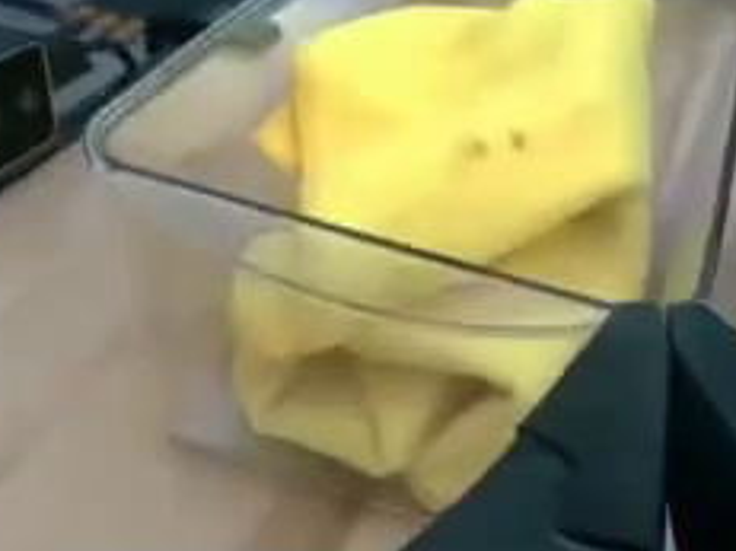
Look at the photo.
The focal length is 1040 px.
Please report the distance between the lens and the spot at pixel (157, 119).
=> about 300mm
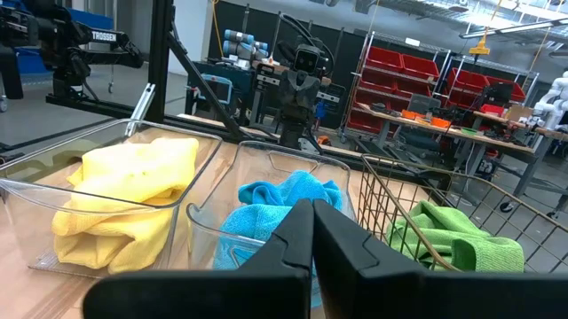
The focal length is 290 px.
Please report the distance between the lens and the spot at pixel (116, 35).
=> about 706mm
